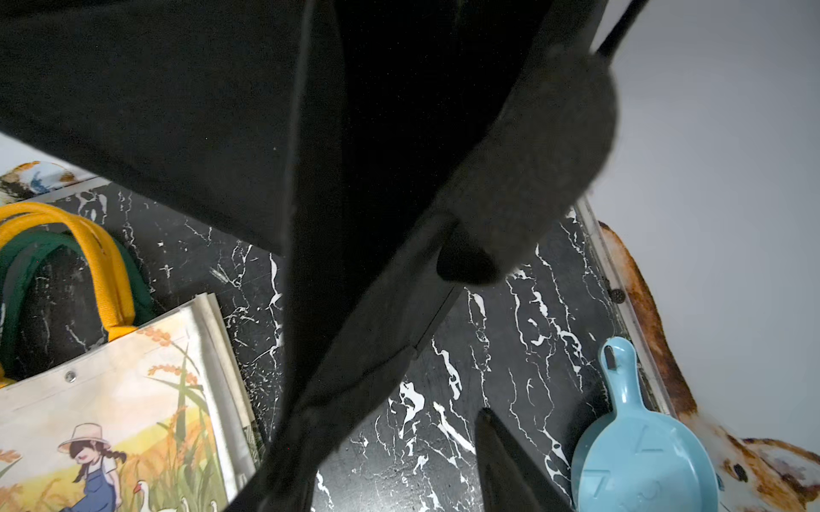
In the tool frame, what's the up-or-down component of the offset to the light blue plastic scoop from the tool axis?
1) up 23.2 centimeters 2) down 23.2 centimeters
2) down 23.2 centimeters
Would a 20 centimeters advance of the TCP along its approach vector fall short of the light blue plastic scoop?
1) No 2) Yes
1) No
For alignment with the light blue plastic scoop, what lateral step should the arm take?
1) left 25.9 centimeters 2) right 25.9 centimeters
2) right 25.9 centimeters
